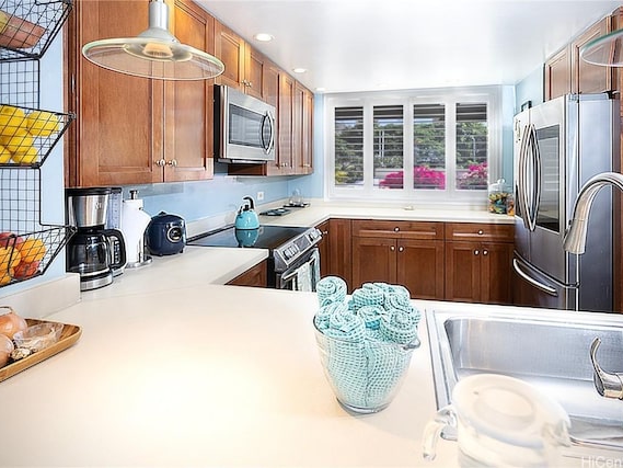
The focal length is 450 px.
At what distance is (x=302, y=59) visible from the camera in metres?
3.37

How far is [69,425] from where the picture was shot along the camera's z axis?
0.76 metres

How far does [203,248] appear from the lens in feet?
8.10

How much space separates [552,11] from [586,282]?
1.46 metres

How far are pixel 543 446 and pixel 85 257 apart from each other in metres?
1.53

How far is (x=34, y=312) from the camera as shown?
128 centimetres

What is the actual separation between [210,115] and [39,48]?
118cm

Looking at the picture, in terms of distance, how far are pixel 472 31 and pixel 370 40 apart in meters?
0.62

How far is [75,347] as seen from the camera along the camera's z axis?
108 cm

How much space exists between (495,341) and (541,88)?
301cm

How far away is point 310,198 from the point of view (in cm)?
498

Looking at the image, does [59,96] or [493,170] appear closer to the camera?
[59,96]

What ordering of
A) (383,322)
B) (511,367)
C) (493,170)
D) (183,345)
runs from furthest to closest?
(493,170), (511,367), (183,345), (383,322)

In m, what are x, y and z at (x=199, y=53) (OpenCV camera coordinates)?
(-0.27, -0.43, 1.09)

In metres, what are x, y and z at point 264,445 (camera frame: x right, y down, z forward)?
(-0.07, 0.32, 0.69)

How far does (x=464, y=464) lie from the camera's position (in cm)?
57

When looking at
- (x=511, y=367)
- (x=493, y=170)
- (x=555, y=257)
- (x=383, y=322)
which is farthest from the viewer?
(x=493, y=170)

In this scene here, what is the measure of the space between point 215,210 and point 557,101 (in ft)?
7.52

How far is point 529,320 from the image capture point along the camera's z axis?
1273 millimetres

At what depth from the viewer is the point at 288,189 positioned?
16.3 feet

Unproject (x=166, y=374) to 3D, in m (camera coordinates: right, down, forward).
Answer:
(-0.30, 0.29, 0.94)

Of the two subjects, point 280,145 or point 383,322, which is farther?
point 280,145
